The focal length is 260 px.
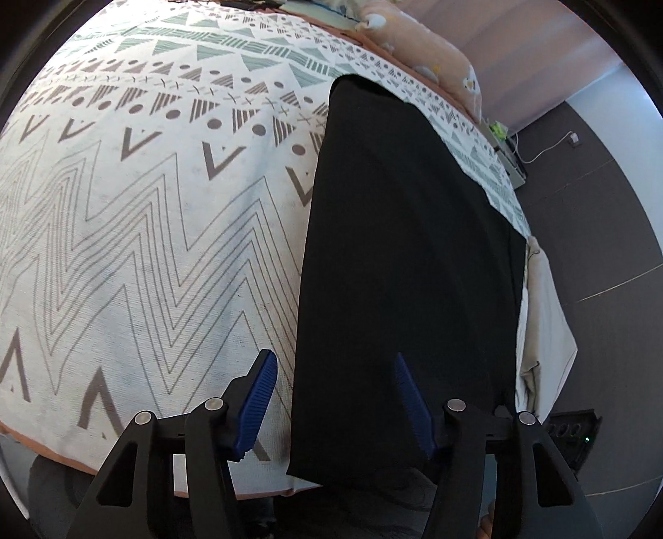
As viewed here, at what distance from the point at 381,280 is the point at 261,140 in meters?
0.165

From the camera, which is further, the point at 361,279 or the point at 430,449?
the point at 361,279

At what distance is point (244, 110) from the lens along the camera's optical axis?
0.654 ft

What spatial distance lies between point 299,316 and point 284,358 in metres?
0.034

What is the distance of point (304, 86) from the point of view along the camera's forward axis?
0.270 metres

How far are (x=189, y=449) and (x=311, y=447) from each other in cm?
8.6

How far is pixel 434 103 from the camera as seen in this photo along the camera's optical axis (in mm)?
534

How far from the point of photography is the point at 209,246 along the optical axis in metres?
0.147

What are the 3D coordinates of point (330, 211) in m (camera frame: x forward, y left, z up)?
(0.159, 0.001, 0.049)

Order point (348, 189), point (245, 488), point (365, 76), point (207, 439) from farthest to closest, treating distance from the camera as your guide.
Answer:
point (365, 76) → point (348, 189) → point (245, 488) → point (207, 439)

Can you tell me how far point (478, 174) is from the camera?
0.493 m

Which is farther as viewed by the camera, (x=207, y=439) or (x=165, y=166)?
(x=165, y=166)

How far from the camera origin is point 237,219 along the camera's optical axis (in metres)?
0.163

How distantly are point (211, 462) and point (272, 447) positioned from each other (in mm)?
97

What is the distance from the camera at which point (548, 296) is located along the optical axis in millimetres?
416

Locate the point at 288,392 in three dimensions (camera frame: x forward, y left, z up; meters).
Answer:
(0.147, 0.027, -0.066)

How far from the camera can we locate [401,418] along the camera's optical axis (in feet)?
0.448

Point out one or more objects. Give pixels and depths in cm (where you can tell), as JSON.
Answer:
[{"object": "white cable", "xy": [547, 149]}, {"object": "dark floor", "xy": [593, 216]}, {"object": "beige cloth", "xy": [543, 315], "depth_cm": 34.9}, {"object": "white bedspread", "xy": [145, 232], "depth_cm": 12.6}]
